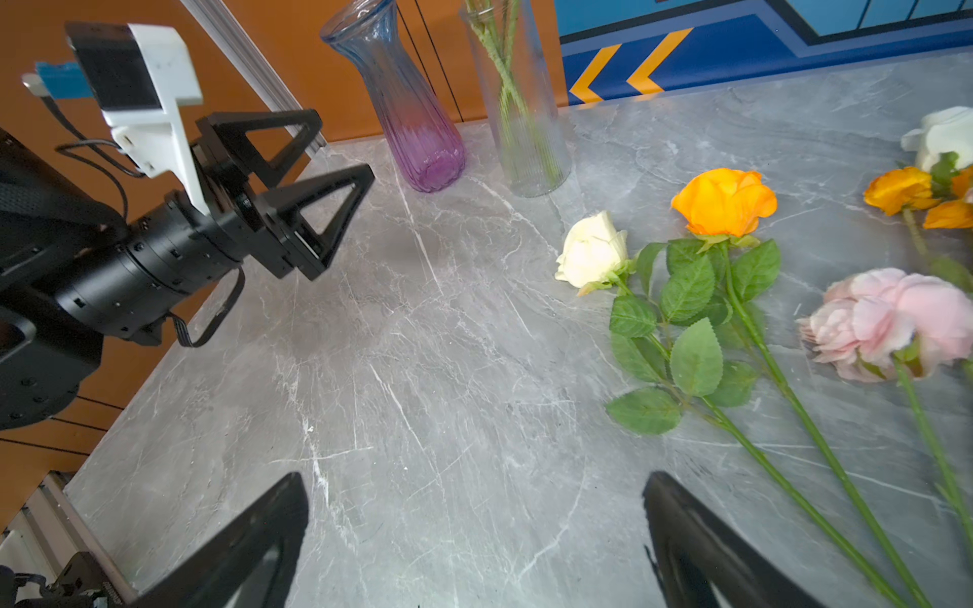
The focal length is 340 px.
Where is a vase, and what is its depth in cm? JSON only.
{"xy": [511, 66], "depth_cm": 34.7}
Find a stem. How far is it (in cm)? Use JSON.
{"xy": [778, 376], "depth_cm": 24.1}
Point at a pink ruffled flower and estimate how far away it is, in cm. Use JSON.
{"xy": [880, 317], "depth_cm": 21.0}
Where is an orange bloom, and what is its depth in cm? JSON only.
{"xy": [724, 201], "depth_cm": 29.3}
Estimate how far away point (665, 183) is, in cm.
38.1
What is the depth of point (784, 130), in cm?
35.8
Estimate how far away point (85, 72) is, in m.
0.16
